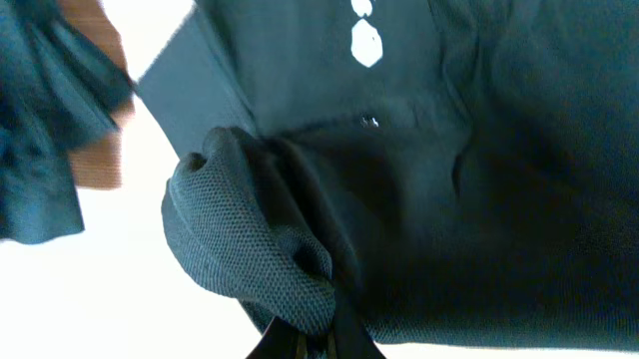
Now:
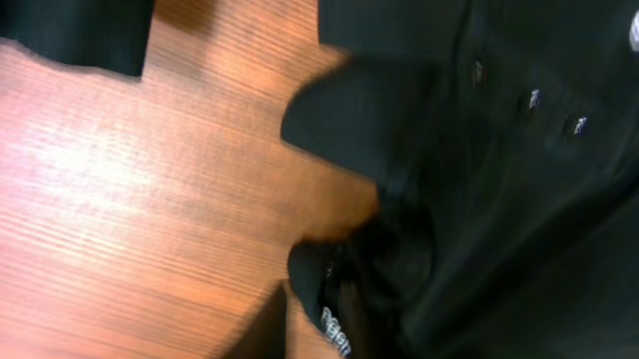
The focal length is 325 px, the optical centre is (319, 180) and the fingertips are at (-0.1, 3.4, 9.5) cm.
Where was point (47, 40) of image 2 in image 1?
[31, 236]
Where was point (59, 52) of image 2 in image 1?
[38, 238]
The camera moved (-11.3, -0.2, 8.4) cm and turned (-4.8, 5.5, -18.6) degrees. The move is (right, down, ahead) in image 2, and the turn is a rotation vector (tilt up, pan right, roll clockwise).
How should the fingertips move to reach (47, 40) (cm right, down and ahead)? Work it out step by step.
Match in image 1: (31, 236)
Lens distortion: too large to triangulate
Depth by eye ≈ 9.9 cm
Right of the camera = (x - centre x) × depth / focal length = (47 - 319) × 9.9 / 325 = -8.3 cm
Down from the camera = (y - centre y) × depth / focal length = (40 - 180) × 9.9 / 325 = -4.3 cm
Offset = (right, down, depth) - fingertips = (-8.3, -4.3, 9.9) - (-0.1, 3.4, 9.5) = (-8.2, -7.7, 0.4) cm
Is that point where the fingertips would close? no
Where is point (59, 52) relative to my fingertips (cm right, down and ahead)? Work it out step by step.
Match in image 1: (38, 238)
Lens distortion: too large to triangulate
Depth by eye ≈ 10.1 cm
Right of the camera = (x - centre x) × depth / focal length = (59 - 319) × 10.1 / 325 = -8.1 cm
Down from the camera = (y - centre y) × depth / focal length = (52 - 180) × 10.1 / 325 = -4.0 cm
Offset = (right, down, depth) - fingertips = (-8.1, -4.0, 10.1) - (-0.1, 3.4, 9.5) = (-8.0, -7.4, 0.6) cm
Is that point where the fingertips would close? no
